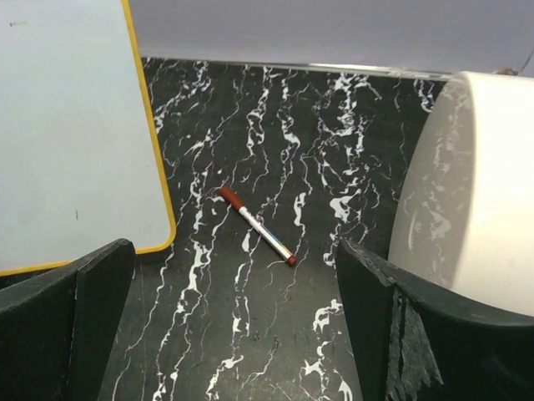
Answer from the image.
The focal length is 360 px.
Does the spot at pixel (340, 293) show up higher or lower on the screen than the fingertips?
The spot at pixel (340, 293) is lower in the 2D image.
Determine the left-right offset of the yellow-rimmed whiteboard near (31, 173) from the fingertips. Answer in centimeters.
Around 22.1cm to the left.
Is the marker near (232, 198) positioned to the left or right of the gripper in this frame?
From what I can see, left.
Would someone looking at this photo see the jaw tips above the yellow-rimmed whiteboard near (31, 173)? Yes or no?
No.
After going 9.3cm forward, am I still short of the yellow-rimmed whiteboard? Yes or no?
yes
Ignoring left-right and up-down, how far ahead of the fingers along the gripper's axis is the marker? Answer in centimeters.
I'd say 22.8cm.
